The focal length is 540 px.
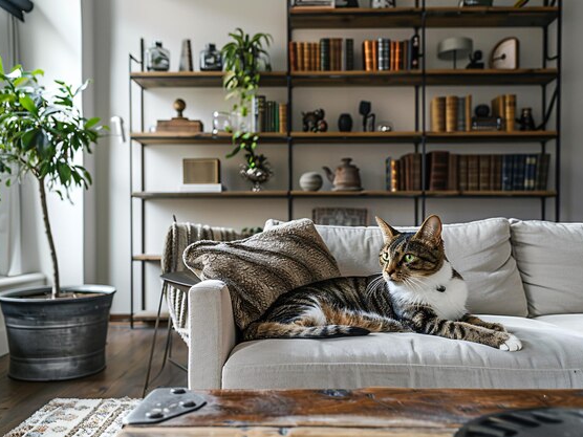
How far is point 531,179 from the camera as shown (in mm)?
3914

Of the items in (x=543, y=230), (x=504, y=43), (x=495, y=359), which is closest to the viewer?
(x=495, y=359)

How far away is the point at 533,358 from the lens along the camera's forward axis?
1.57 meters

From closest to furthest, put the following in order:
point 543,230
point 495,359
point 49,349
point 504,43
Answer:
1. point 495,359
2. point 543,230
3. point 49,349
4. point 504,43

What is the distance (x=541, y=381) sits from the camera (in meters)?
1.54

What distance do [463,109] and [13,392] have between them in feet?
11.1

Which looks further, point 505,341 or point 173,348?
point 173,348

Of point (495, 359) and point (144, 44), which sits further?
point (144, 44)

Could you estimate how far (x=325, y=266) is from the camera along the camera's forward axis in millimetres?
2062

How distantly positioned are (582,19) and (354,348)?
3798 mm

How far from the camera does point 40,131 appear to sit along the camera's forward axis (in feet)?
8.75

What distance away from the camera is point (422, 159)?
13.0ft

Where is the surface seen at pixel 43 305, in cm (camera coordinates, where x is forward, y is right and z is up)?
(276, -125, -44)

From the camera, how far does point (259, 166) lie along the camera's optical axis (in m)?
4.12

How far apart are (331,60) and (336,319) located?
2637 millimetres

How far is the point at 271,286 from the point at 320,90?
275 cm

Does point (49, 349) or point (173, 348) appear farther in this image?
point (173, 348)

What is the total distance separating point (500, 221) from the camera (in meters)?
2.29

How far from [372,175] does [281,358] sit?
2.91 metres

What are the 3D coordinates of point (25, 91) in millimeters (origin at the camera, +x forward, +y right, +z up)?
(2795, -1356, 648)

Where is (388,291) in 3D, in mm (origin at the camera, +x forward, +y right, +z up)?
(1892, 341, -258)

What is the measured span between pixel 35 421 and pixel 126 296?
2.14 metres

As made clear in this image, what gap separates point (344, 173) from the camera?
4011 millimetres
